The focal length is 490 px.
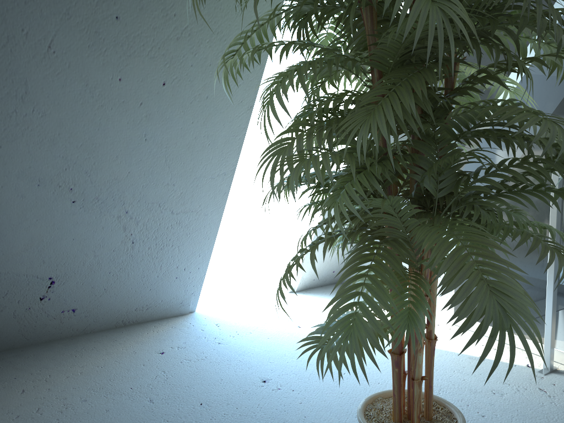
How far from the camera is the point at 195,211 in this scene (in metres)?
2.38

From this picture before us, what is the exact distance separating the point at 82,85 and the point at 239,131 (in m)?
0.69

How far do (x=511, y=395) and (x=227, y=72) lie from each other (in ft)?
5.31

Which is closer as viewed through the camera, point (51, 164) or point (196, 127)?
point (51, 164)

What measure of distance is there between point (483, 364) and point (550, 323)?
1.10ft

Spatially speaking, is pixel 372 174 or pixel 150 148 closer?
pixel 372 174

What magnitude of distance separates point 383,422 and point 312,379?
0.80 meters

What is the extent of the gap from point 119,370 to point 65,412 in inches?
14.0

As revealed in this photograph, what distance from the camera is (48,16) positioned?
1.51 meters

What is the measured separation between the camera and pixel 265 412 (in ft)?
6.01

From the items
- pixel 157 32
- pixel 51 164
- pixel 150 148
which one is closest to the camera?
pixel 157 32

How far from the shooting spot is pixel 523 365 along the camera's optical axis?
2.16m

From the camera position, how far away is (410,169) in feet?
4.01

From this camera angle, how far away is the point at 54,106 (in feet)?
5.63

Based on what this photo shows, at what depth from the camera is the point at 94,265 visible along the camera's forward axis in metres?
2.34

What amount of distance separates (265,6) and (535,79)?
48.8 inches

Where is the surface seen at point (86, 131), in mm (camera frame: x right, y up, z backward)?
(-733, 301, -1834)

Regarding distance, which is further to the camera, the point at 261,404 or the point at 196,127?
the point at 196,127

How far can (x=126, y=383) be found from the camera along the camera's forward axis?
6.87ft

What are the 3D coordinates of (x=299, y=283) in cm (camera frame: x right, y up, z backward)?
(12, -49, -329)

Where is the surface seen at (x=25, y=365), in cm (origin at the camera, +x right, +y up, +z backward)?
(-120, -72, -230)

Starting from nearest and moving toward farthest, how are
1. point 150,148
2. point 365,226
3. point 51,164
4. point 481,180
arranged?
point 481,180, point 365,226, point 51,164, point 150,148

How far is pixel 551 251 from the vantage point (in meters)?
0.93
